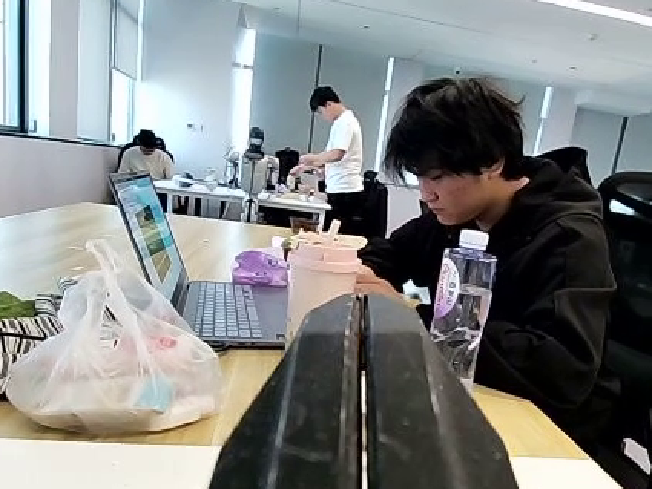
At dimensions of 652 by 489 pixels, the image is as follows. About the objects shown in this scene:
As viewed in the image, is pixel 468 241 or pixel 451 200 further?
pixel 451 200

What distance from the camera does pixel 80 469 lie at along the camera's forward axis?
0.369 meters

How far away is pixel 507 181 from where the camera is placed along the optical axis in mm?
866

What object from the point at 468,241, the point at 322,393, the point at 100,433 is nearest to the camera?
the point at 322,393

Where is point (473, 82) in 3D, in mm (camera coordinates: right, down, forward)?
(266, -291, 859)

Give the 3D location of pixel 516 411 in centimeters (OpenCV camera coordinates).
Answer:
(25.3, 22.2, 58.8)

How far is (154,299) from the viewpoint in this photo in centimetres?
55.8

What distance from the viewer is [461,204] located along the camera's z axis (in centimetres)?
86.5

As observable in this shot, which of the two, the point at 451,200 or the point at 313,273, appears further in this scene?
the point at 451,200

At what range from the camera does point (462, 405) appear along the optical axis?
0.202ft

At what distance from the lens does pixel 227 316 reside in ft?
2.727

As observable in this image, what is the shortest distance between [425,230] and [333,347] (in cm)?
99.6

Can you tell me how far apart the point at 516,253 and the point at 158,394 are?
0.608 metres

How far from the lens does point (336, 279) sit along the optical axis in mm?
556

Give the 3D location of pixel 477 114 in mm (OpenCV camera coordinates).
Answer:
(267, -227, 831)

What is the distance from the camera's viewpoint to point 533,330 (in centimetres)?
66.5

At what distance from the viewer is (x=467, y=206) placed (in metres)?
0.866

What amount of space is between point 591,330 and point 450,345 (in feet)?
0.889

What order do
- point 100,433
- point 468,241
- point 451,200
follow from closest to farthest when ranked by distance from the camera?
point 100,433 < point 468,241 < point 451,200

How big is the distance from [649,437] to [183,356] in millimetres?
759

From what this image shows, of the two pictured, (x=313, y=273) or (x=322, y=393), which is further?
(x=313, y=273)

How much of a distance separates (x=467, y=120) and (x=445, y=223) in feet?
0.628

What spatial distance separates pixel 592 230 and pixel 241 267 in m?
0.747
